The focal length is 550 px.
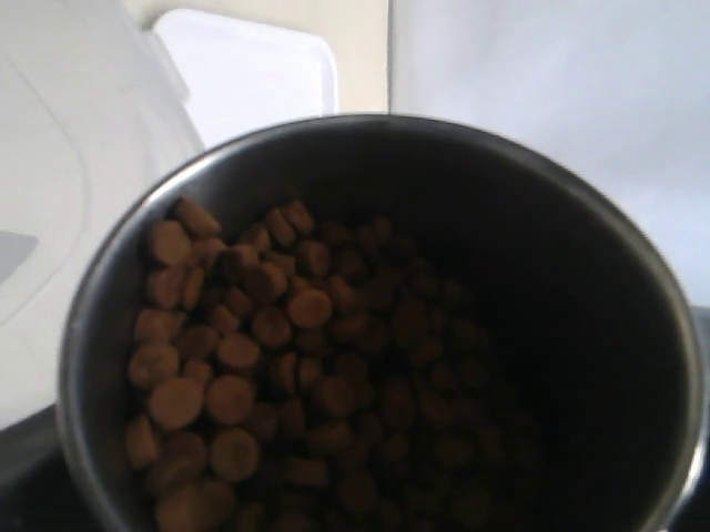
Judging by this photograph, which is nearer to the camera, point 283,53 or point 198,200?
point 198,200

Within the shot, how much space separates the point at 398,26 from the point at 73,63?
0.382 m

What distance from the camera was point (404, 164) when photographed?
0.109 m

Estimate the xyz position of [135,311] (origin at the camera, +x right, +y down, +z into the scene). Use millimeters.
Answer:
(-36, 11, 92)

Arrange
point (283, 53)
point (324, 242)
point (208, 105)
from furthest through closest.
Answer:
point (283, 53), point (208, 105), point (324, 242)

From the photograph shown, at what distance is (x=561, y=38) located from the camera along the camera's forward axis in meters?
0.505

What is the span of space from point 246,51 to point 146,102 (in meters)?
0.109

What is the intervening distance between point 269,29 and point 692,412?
1.346 feet

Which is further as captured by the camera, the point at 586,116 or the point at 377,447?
the point at 586,116

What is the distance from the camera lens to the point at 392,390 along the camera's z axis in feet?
0.316

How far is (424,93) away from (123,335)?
1.776 ft

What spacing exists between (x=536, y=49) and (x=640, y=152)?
134 millimetres

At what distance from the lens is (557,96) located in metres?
0.517

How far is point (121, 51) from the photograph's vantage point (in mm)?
313

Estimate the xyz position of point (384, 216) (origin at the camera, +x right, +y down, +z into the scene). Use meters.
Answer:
(0.007, -0.006, 0.121)

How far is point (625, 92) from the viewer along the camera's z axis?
0.487m

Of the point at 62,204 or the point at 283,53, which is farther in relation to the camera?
the point at 283,53

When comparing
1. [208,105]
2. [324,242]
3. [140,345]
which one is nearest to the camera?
[140,345]

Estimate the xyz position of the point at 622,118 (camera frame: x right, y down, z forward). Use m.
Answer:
(0.240, -0.112, 0.492)

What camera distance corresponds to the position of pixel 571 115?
51.4 centimetres

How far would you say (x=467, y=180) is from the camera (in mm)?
106

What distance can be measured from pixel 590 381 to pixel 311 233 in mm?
62

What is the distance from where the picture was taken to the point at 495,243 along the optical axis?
111 mm
